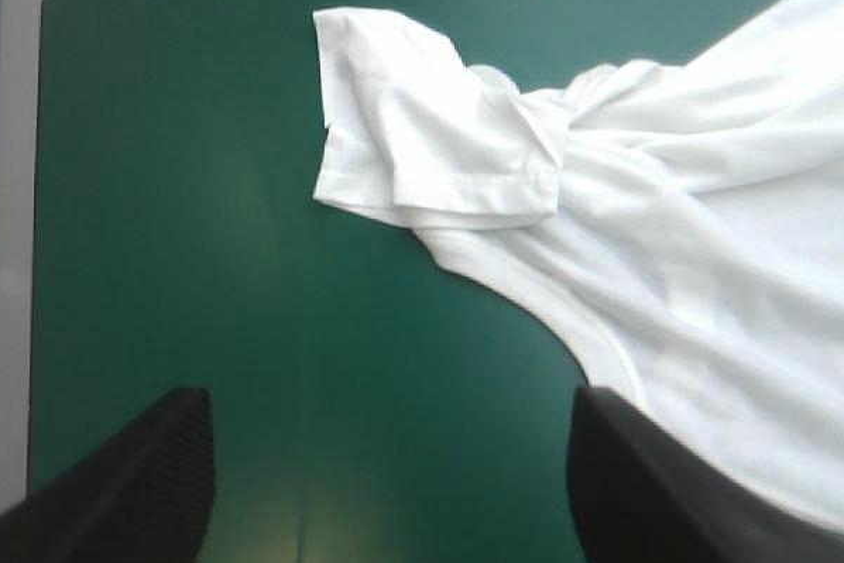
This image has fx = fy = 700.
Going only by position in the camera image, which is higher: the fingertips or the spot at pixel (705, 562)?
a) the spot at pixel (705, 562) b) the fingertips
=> b
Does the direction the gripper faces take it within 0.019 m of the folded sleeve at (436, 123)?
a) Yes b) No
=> b
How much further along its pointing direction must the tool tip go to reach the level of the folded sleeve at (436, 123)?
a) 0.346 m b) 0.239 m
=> a
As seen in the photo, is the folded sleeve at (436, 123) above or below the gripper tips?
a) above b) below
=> a
